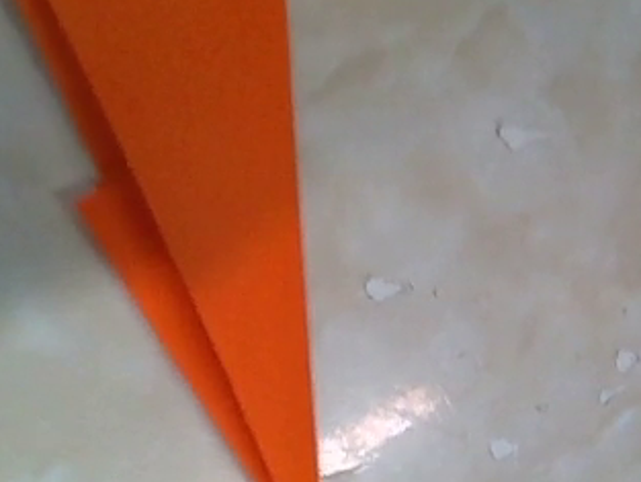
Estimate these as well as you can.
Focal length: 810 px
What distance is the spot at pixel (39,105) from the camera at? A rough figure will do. I'd estimate 151 millimetres.
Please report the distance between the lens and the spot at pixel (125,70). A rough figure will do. Looks like 154 millimetres.
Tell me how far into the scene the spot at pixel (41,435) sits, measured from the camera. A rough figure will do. Approximately 152 millimetres.
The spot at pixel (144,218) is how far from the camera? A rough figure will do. Estimated at 157 millimetres.
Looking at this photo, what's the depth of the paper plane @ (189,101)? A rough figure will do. 160 millimetres.
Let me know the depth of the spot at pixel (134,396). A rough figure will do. I'd estimate 159 millimetres.
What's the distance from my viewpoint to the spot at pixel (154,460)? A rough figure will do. I'd estimate 161 millimetres.
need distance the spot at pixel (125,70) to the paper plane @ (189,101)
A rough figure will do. That's roughly 12 millimetres.
